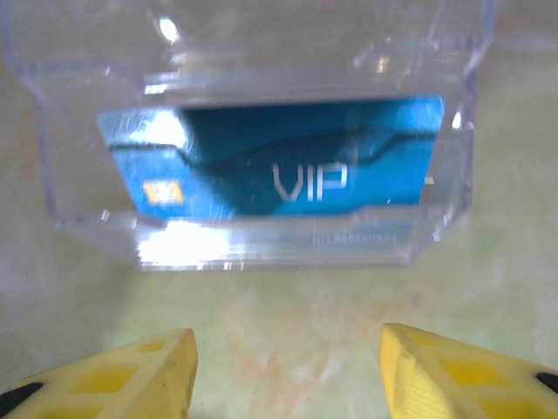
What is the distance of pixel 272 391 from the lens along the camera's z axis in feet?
0.410

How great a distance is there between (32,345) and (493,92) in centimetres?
20.0

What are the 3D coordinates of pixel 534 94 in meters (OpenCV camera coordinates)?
(0.091, -0.042, 0.121)

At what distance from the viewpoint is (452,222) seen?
0.400 ft

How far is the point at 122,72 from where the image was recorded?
133mm

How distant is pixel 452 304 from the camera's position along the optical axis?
12.1cm

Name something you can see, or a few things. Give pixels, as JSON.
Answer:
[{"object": "clear case", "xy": [262, 249]}]

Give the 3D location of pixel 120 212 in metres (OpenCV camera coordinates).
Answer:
(-0.062, 0.001, 0.131)

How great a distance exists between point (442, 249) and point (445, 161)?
0.032 meters

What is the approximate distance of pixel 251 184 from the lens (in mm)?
94

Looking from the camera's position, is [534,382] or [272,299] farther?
[272,299]

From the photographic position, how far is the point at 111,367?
0.071m

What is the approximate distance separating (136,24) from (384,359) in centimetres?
14.8

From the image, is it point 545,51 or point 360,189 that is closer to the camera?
point 360,189

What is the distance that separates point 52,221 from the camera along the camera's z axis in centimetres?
13.3

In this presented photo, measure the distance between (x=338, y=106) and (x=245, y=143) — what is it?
25 millimetres

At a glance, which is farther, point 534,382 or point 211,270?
point 211,270

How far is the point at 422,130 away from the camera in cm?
8.3
